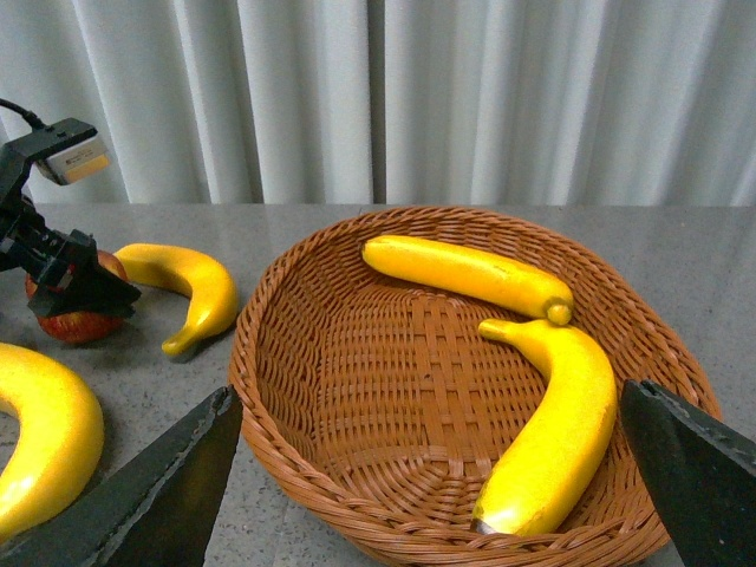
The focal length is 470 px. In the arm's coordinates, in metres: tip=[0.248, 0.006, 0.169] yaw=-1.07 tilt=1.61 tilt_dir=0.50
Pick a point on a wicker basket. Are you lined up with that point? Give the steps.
Wicker basket: pixel (384, 412)
Where the gripper would land, going straight down: below the picture
Offset right in the picture: about -0.009 m
Offset up in the picture: about 0.146 m
Picture right, in the arm's axes = (cos(yaw), sin(yaw)) = (cos(-1.07), sin(-1.07)) = (0.480, -0.877)
Picture up, in the arm's axes = (-sin(yaw), cos(yaw)) = (0.877, 0.480)
Move = offset right * picture right + offset up * picture up = -0.009 * (0.480, -0.877) + 0.146 * (0.877, 0.480) = (0.124, 0.078) m
Goal = tip + move = (0.248, 0.006) + (0.124, 0.078) = (0.372, 0.084) m
Distance to move = sqrt(0.124^2 + 0.078^2) = 0.146 m
Lined up (within 0.02 m)? 0.146 >= 0.02, so no
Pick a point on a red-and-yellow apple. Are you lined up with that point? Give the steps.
Red-and-yellow apple: pixel (77, 327)
Where the gripper would land, going straight down: below the picture
Offset right in the picture: about -0.240 m
Offset up in the picture: about 0.218 m
Picture right, in the arm's axes = (cos(yaw), sin(yaw)) = (cos(-1.07), sin(-1.07)) = (0.480, -0.877)
Picture up, in the arm's axes = (-sin(yaw), cos(yaw)) = (0.877, 0.480)
Move = offset right * picture right + offset up * picture up = -0.240 * (0.480, -0.877) + 0.218 * (0.877, 0.480) = (0.076, 0.315) m
Goal = tip + move = (0.248, 0.006) + (0.076, 0.315) = (0.324, 0.321) m
Distance to move = sqrt(0.076^2 + 0.315^2) = 0.324 m
Lined up (within 0.02 m)? 0.324 >= 0.02, so no
